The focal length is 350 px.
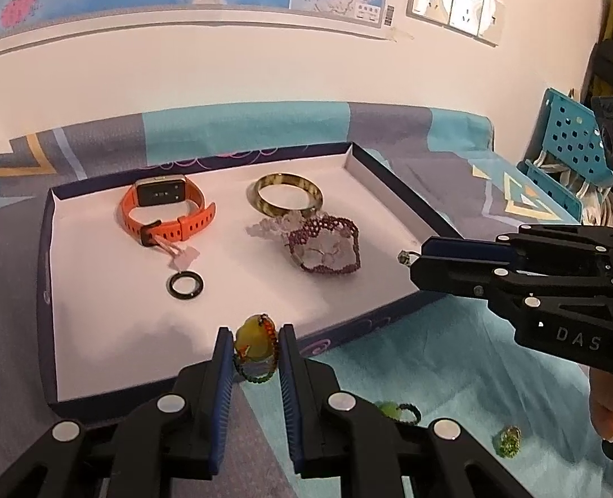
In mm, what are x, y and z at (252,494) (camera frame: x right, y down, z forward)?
(-21, 117, 133)

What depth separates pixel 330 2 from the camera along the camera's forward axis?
326 millimetres

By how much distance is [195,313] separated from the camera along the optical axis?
0.660 ft

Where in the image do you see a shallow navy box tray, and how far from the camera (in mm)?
(48,314), 149 mm

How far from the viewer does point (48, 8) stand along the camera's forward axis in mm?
187

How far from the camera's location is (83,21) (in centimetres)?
21.6

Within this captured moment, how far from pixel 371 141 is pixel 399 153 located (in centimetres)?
4.6

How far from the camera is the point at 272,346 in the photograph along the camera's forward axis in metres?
0.117

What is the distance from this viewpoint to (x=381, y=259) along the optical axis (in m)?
0.273

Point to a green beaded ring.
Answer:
(399, 412)

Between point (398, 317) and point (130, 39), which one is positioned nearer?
point (398, 317)

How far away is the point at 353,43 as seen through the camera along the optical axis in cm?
37.8

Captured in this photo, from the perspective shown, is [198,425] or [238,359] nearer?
[198,425]

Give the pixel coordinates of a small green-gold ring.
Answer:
(510, 440)

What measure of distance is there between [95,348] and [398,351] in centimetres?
18.6

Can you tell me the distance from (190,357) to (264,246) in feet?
0.344

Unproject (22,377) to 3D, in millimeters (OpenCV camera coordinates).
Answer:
(-157, 75, 136)

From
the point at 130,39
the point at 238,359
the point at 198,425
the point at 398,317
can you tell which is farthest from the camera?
the point at 130,39

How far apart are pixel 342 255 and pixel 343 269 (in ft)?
0.042

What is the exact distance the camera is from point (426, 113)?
497mm
